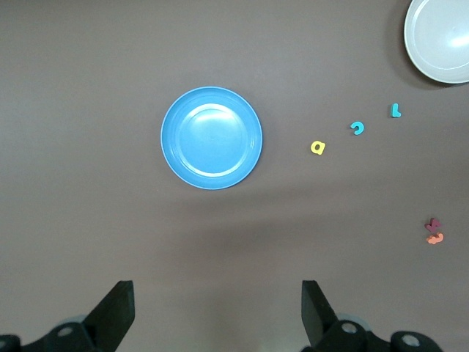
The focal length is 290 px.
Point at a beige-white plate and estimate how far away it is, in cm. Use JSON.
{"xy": [440, 37], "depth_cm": 51.7}
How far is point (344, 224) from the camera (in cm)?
59.4
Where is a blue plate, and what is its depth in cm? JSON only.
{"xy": [211, 138], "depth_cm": 56.5}
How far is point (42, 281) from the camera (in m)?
0.65
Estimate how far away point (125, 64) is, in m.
0.55
